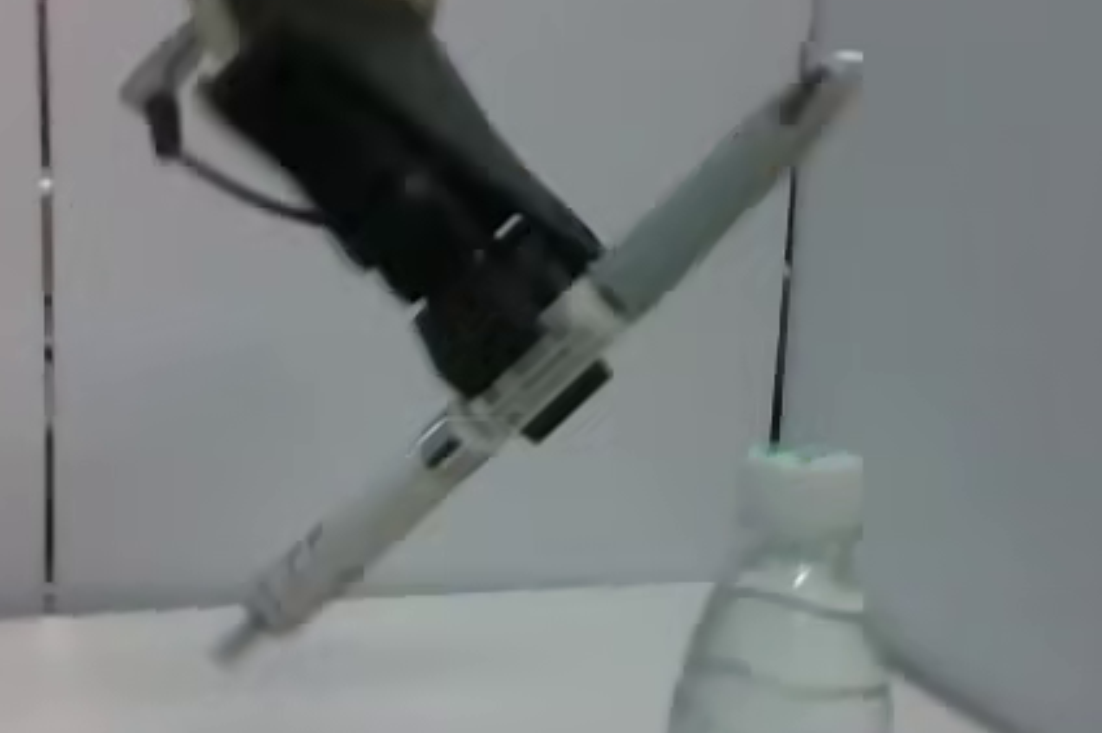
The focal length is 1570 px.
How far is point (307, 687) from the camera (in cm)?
71.8
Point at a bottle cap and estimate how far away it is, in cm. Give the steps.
Location: (801, 495)
Edge pixels: (742, 493), (864, 493)
Apparent span = 864 − 742 = 122 px
Actual span ≈ 3.1 cm
Depth = focal length × actual span / apparent span = 1570 × 3.1 / 122 = 39.9 cm
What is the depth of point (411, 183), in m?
0.368
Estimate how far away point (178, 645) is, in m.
0.760
